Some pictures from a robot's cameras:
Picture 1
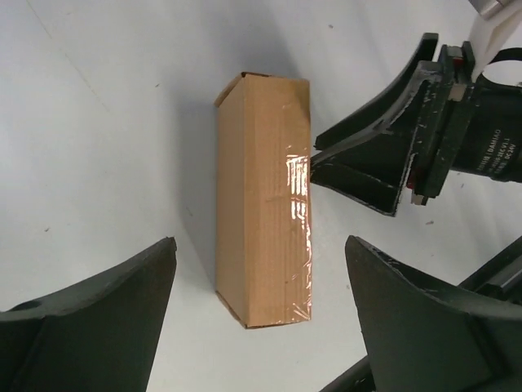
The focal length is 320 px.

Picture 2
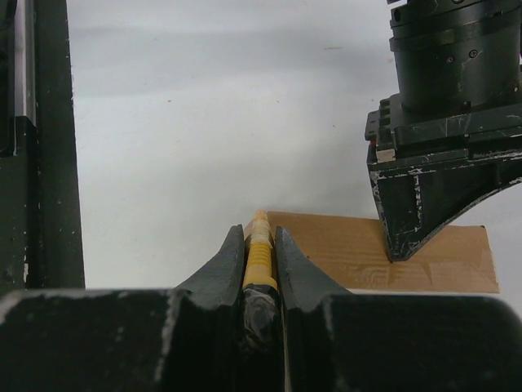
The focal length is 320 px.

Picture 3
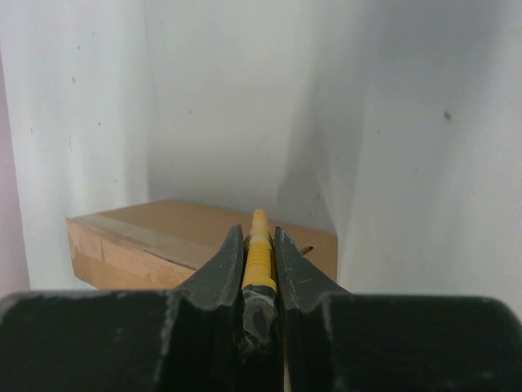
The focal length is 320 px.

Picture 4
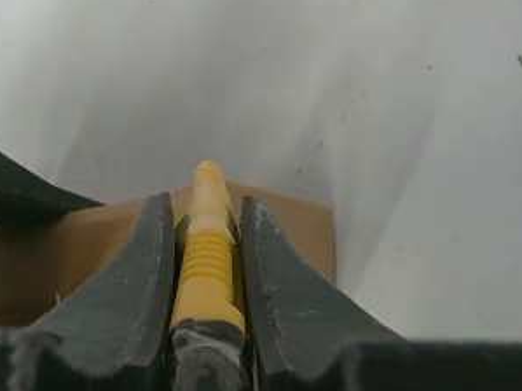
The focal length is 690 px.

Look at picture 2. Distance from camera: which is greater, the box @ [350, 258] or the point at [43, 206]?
The point at [43, 206]
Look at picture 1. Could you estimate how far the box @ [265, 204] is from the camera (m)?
0.225 metres
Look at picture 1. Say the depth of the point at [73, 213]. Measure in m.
0.266 metres
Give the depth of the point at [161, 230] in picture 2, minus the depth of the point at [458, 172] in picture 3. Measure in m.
0.126 metres
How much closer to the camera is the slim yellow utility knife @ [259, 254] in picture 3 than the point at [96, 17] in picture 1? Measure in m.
0.162 metres
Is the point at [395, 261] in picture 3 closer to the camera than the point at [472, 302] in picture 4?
Yep
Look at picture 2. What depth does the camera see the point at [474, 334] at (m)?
0.032 metres
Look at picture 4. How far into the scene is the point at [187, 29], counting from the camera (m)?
0.358 metres
